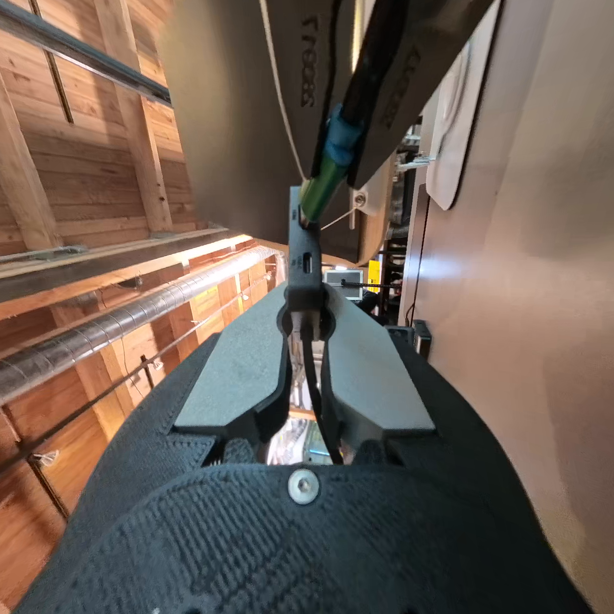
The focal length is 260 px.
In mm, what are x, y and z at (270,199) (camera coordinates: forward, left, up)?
(332, 48, 139)

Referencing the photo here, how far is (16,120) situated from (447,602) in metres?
2.898

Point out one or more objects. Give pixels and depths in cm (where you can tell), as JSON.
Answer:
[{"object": "green-shelled HDMI plug", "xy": [320, 196], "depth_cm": 8.6}, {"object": "metal duct", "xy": [116, 325], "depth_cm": 194.9}, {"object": "switch", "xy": [305, 262], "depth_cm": 9.9}, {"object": "thin black lead", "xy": [312, 382]}]

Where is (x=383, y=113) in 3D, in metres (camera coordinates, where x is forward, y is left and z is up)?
(0.071, -0.021, 0.053)

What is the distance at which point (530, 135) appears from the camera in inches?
5.59

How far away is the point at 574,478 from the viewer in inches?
3.93

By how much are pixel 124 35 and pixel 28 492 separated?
4.161m

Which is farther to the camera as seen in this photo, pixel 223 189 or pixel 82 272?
pixel 82 272

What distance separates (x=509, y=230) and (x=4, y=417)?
309.4 cm

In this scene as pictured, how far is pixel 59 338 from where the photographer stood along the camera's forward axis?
64.19 inches

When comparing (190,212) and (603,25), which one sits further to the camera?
(190,212)

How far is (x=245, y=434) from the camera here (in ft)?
0.217

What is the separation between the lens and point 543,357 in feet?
0.397

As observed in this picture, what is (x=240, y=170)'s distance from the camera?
359mm

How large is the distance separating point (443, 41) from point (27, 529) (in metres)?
3.663

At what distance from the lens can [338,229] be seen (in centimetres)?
27.5

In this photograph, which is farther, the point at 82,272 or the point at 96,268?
the point at 96,268

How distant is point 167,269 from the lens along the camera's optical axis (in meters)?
3.256
